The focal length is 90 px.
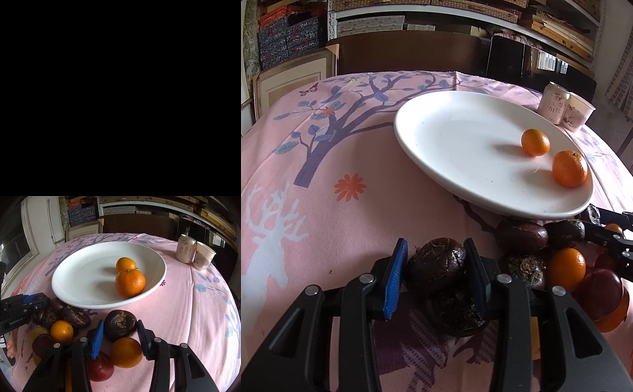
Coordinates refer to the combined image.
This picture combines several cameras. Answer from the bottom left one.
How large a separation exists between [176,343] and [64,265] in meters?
0.294

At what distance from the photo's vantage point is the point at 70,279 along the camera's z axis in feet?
0.628

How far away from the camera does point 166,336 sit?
11.4 centimetres

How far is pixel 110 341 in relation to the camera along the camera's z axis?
118 mm

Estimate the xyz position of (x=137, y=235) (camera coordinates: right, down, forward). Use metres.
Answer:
(0.085, -0.323, 0.387)

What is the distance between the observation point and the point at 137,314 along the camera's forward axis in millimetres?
141

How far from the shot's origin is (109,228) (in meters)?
0.883

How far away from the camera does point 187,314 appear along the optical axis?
13.0 cm

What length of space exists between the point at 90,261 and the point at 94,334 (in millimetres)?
217

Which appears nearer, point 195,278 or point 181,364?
point 181,364

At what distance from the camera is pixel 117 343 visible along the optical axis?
89 millimetres

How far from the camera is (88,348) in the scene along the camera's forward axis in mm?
66

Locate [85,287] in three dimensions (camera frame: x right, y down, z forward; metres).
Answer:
(-0.069, -0.022, 0.172)

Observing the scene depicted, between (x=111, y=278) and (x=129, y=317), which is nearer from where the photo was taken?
(x=129, y=317)

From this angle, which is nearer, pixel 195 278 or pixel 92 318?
pixel 92 318

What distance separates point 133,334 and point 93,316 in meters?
0.069

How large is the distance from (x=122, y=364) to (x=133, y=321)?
5.1cm
